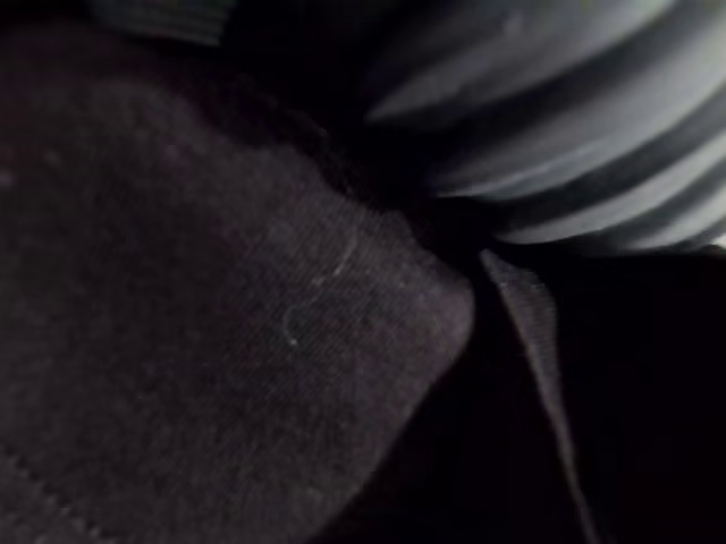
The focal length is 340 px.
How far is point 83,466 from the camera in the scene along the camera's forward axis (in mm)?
50

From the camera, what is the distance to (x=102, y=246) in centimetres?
7.5

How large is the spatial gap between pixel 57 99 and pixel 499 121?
99 mm

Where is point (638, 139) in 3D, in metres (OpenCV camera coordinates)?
(0.061, -0.032, 0.078)

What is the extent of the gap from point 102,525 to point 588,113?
0.112 meters

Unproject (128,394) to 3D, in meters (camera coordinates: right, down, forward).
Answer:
(-0.050, 0.023, 0.071)

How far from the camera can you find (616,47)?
7.0 cm

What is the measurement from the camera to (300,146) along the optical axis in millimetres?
61

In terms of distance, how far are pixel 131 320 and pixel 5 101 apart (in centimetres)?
5.5

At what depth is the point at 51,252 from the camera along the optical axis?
0.072 m

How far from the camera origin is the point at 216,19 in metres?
0.067

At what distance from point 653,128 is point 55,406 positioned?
5.47 inches

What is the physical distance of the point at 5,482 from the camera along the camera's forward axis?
0.139ft

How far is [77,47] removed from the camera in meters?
0.076

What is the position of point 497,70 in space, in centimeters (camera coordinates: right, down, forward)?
(2.7, -4.5, 7.4)

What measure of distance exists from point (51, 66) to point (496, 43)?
0.319 ft

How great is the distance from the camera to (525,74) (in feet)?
0.242
